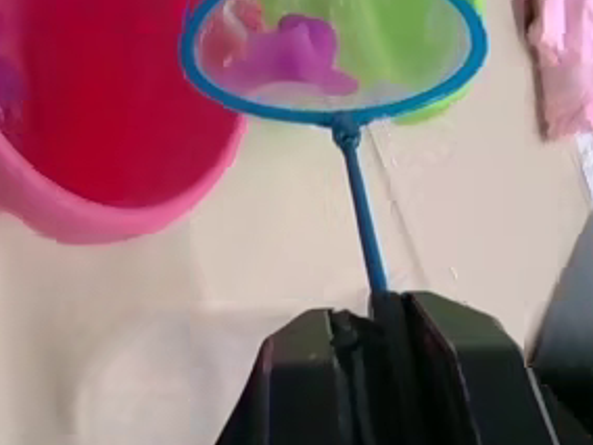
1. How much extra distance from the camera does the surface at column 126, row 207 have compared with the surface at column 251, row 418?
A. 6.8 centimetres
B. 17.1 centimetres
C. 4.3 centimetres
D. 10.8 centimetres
B. 17.1 centimetres
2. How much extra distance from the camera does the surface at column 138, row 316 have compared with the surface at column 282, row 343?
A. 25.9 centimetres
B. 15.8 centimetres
A. 25.9 centimetres
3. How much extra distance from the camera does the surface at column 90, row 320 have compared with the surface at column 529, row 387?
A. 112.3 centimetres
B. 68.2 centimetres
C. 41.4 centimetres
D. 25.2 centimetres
D. 25.2 centimetres
